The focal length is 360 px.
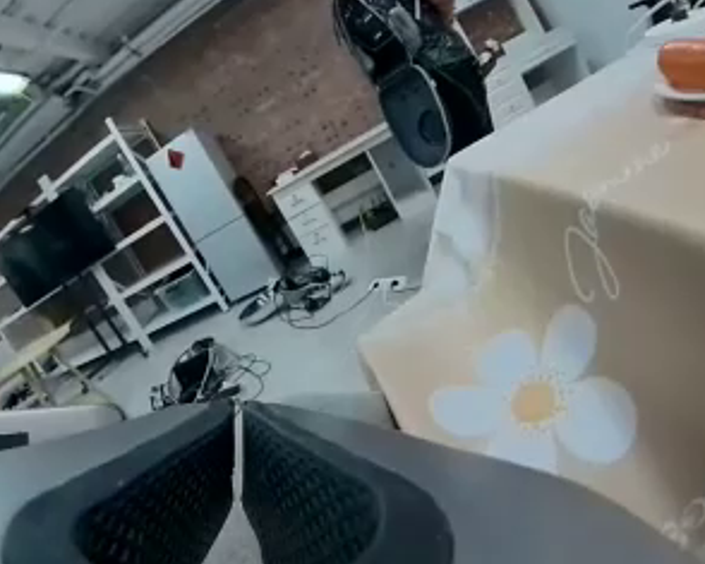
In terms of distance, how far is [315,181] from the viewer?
123.06 inches

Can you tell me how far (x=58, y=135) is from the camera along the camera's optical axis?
111.46 inches

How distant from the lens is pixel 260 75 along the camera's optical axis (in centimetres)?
290.6

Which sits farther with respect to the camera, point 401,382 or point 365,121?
point 365,121

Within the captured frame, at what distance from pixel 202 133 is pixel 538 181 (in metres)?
3.00

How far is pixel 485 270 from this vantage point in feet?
1.47

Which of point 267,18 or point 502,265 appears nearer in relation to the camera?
point 502,265

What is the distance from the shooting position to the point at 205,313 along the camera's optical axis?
334.5cm

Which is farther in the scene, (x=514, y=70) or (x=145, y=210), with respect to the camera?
(x=145, y=210)

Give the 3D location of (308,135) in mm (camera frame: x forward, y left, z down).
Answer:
(3158, 363, -1336)

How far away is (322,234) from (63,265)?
8.007ft

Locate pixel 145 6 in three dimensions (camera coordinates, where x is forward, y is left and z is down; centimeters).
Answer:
(234.5, 174.2, -251.9)

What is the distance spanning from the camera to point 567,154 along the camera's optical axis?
13.39 inches

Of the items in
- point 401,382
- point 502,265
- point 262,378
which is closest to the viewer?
point 401,382

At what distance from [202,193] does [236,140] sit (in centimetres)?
73.7

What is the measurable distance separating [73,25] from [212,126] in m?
1.58

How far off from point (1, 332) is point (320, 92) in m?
4.63

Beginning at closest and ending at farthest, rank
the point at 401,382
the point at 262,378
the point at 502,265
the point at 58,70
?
the point at 401,382, the point at 502,265, the point at 262,378, the point at 58,70

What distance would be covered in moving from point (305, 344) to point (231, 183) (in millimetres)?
1669

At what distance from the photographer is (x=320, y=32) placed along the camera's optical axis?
9.233 ft

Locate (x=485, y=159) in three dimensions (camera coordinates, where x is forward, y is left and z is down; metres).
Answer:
(0.459, -0.175, -0.150)

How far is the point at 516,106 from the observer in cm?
260.5

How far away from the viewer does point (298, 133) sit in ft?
10.32
